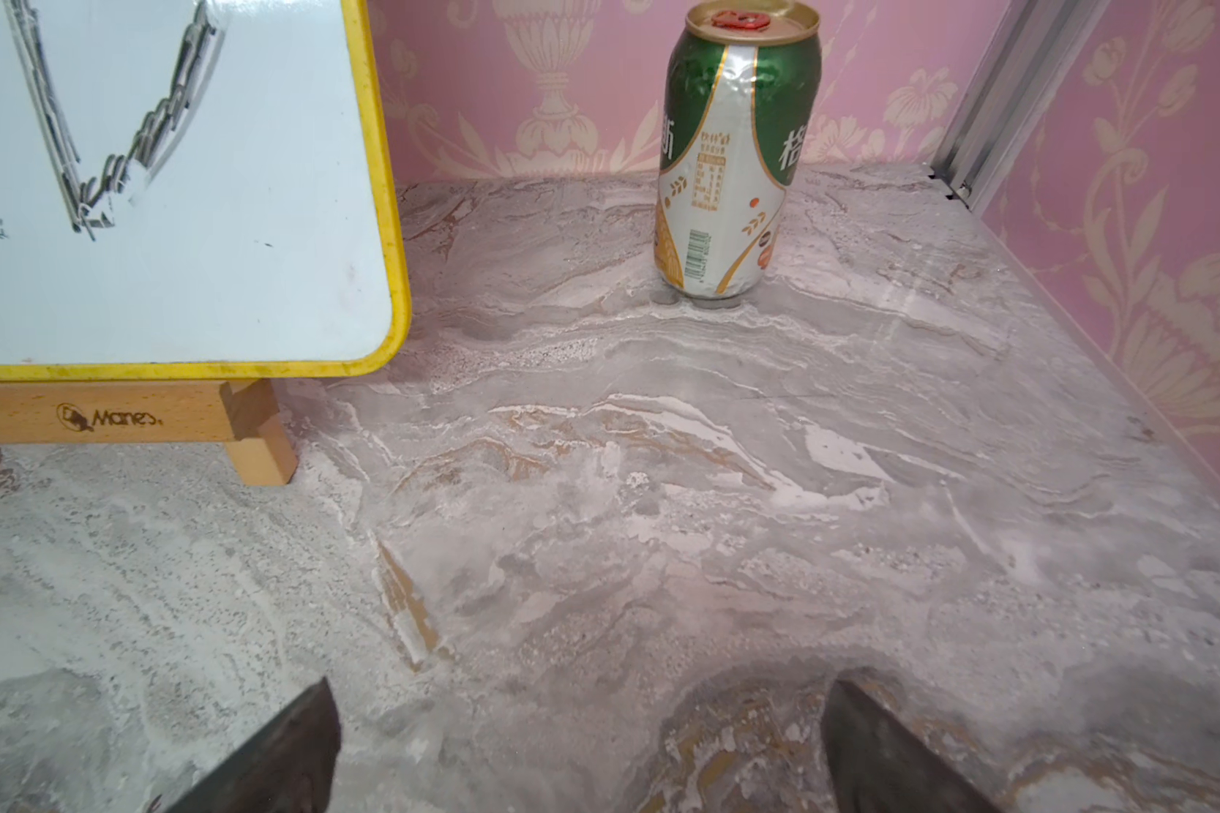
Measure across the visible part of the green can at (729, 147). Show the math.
Actual size ≈ 6.0 cm
Endpoints: (662, 141), (799, 154)
Apparent size = √((799 − 662)² + (154 − 141)²) = 138 px
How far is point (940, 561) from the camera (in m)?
0.184
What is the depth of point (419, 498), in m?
0.209
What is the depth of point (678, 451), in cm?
21.8
